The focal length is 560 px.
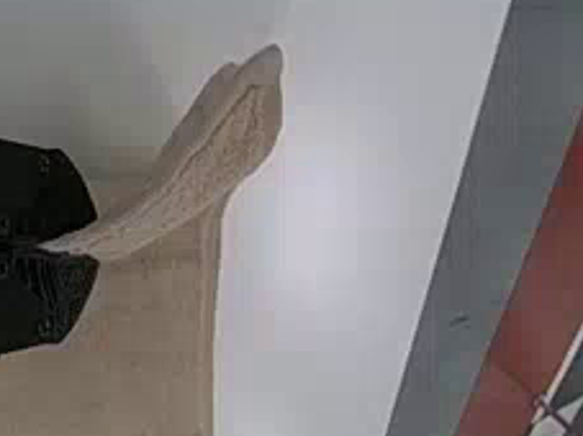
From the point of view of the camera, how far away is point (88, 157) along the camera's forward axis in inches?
11.82

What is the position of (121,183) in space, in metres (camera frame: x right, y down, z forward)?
(-0.097, -0.020, 0.318)

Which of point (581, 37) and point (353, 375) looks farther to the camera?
point (581, 37)

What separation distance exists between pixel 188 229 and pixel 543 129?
1.856 meters

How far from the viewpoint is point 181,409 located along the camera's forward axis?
43.1 centimetres

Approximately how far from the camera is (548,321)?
2752 mm

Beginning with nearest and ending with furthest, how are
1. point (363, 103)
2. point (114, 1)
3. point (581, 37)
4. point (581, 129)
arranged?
point (114, 1) → point (363, 103) → point (581, 37) → point (581, 129)

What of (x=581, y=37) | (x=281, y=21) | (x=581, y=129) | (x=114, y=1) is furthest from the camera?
(x=581, y=129)

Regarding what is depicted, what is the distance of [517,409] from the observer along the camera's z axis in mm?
3150

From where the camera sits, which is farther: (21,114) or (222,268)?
(222,268)

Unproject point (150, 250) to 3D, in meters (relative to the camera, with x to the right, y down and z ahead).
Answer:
(-0.088, 0.020, 0.346)

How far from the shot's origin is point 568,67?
1.834 meters

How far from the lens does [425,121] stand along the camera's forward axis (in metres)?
0.419

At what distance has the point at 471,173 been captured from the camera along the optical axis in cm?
184.3

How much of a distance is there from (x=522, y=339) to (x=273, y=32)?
274.1 centimetres

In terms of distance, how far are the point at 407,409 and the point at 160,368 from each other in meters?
2.290

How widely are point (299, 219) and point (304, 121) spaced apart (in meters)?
0.075

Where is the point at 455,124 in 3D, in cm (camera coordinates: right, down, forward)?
(12.8, -7.3, 43.8)

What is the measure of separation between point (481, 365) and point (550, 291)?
47.8cm

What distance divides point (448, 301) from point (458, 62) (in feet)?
6.239

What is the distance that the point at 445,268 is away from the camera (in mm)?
2053

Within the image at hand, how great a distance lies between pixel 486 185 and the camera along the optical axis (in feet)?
6.301
